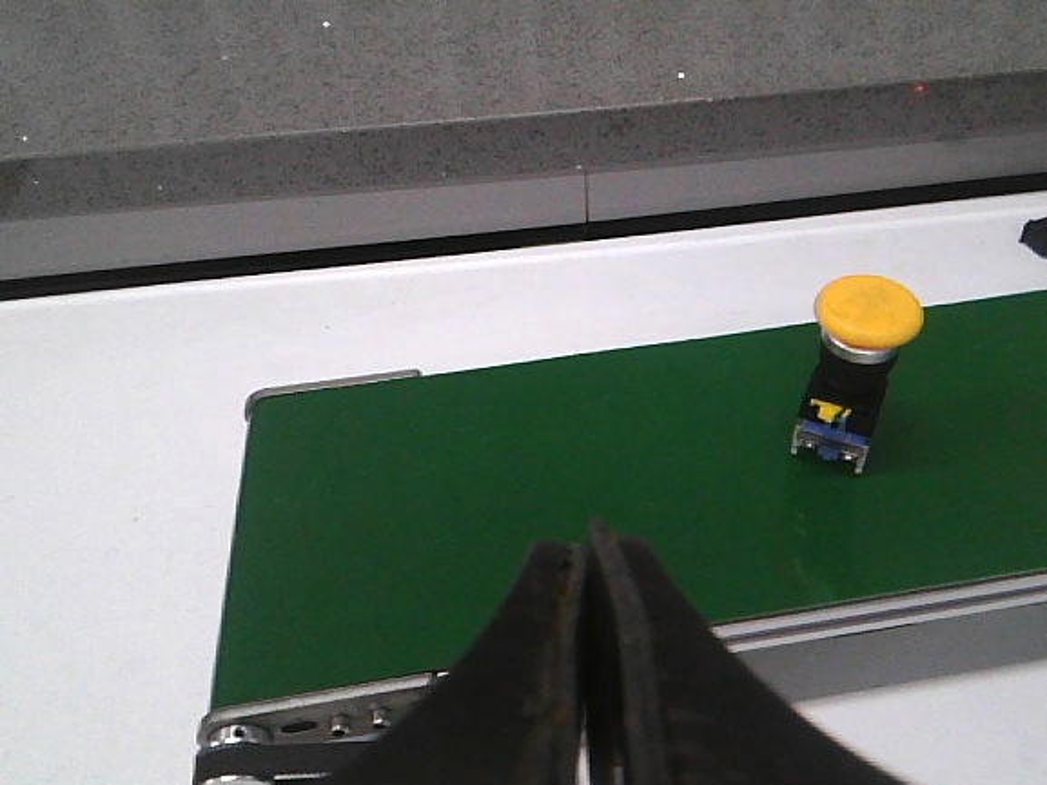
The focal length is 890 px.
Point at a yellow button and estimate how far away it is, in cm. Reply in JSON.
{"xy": [868, 312], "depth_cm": 31.0}
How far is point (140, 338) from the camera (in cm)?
54.3
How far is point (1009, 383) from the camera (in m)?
0.40
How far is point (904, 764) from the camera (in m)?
0.35
